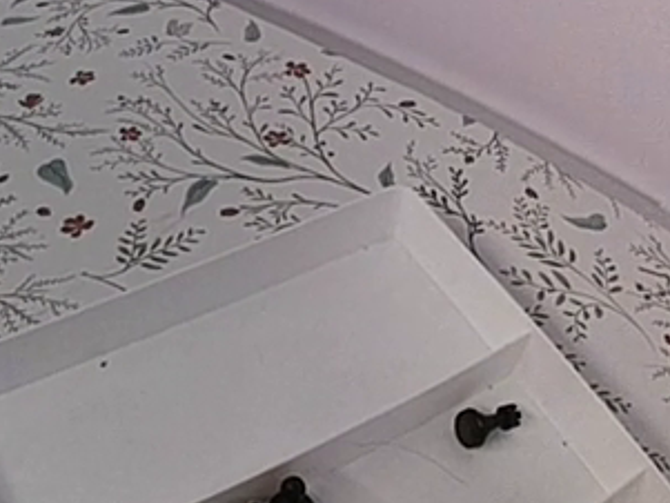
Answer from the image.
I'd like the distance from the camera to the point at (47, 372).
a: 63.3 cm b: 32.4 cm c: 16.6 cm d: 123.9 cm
b
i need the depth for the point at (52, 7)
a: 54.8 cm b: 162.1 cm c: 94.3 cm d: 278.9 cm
a
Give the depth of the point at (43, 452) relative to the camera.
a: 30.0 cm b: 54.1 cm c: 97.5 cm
a
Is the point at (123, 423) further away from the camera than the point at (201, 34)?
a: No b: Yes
a
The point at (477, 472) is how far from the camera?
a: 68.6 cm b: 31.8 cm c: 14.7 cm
b
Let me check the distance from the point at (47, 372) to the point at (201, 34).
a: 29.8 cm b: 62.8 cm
a
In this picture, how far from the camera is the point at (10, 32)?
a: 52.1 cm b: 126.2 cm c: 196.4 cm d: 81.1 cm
a
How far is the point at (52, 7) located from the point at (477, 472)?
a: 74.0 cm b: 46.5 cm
b
